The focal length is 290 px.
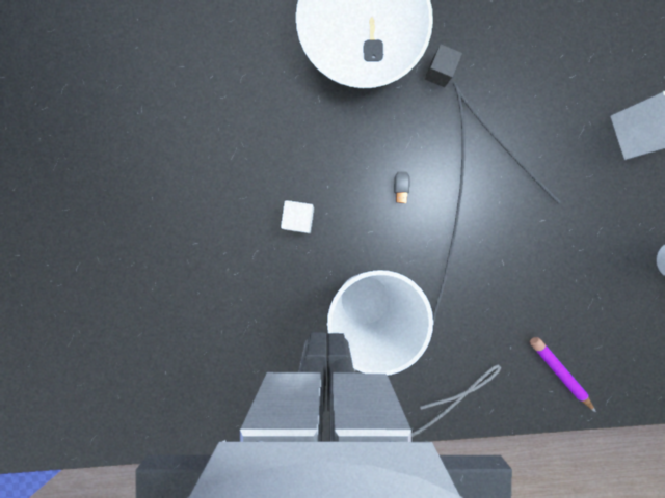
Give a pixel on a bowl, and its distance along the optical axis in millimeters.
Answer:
(348, 30), 348 millimeters

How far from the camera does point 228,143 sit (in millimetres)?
352

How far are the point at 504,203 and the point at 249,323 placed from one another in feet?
1.140

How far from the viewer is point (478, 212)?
358mm

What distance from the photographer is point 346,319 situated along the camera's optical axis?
33.9cm

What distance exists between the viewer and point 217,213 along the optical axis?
1.159ft

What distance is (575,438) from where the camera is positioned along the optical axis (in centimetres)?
65.1

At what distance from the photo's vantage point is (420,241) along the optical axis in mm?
357

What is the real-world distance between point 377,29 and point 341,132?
5.09 inches

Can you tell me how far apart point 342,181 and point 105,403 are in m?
0.399

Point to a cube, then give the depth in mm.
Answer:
[297, 217], 324 mm

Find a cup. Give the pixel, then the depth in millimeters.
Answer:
[381,321], 345 millimeters

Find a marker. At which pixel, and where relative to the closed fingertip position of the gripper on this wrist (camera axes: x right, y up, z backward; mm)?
(561, 371), offset (281, -88, -186)

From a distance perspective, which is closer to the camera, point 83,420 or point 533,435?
point 83,420

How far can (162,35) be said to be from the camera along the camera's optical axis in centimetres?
34.9

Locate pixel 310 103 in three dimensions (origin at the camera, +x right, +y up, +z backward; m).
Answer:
(-0.027, 0.178, -0.353)

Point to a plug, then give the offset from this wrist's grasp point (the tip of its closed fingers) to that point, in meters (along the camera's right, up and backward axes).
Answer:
(401, 187), offset (0.086, 0.135, -0.184)

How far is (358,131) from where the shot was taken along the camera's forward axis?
13.94 inches

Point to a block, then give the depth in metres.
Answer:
[443,65], 0.331 metres

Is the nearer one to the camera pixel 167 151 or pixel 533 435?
pixel 167 151

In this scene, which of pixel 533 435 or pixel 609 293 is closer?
pixel 609 293

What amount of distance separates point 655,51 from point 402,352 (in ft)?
1.591

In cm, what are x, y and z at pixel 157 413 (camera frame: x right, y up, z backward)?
(-21.6, -20.3, -35.7)
